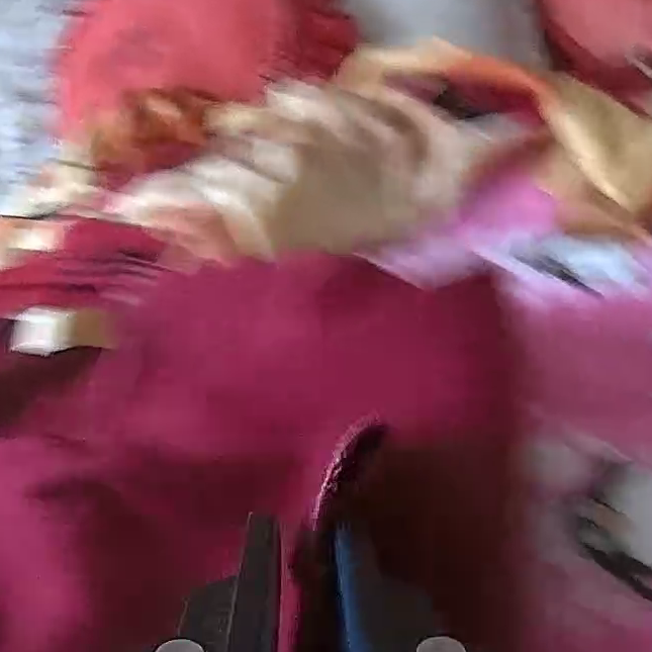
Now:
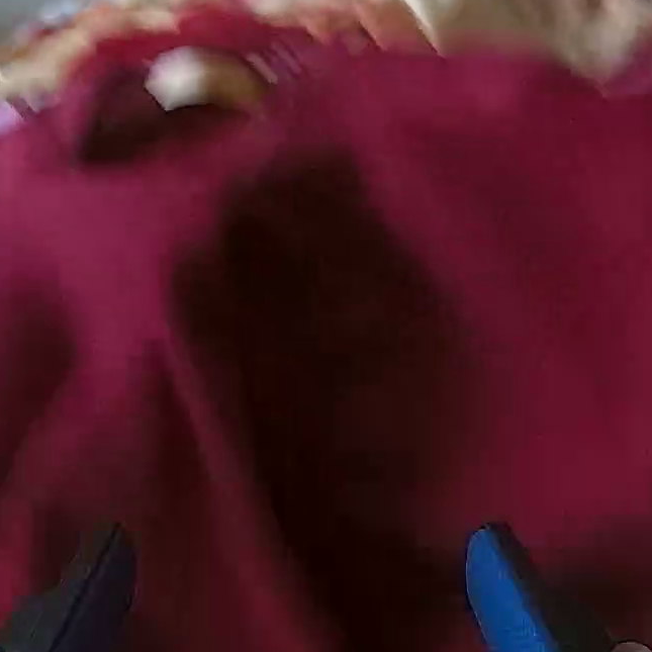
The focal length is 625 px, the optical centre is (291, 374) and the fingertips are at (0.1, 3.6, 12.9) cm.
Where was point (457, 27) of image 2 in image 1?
[284, 218]
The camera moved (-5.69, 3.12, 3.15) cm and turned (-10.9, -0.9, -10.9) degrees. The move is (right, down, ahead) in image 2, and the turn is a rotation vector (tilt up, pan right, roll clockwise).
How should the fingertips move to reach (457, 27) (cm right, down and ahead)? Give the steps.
Same point in image 1: (284, 218)
Lens distortion: too large to triangulate
Estimated depth ≈ 24.7 cm
Right of the camera ≈ 7.6 cm
Down from the camera ≈ -15.9 cm
Offset = (right, down, depth) − fingertips = (7.6, -15.9, 24.7) − (0.1, 3.6, 12.9) = (7.5, -19.5, 11.8) cm
Between the fingers? no
